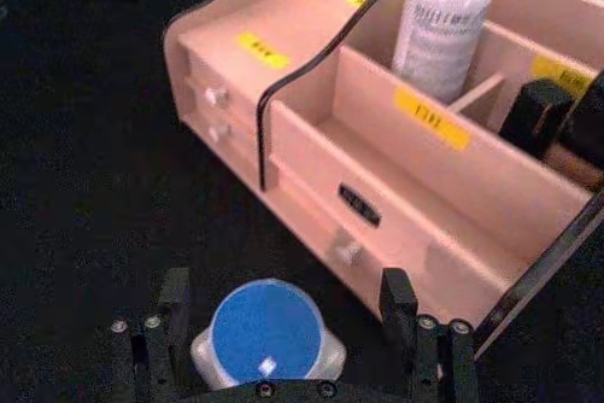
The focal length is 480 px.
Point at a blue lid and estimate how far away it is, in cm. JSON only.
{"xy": [268, 322], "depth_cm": 22.7}
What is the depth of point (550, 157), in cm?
23.9
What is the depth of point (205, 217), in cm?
33.6
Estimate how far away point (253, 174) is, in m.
0.356
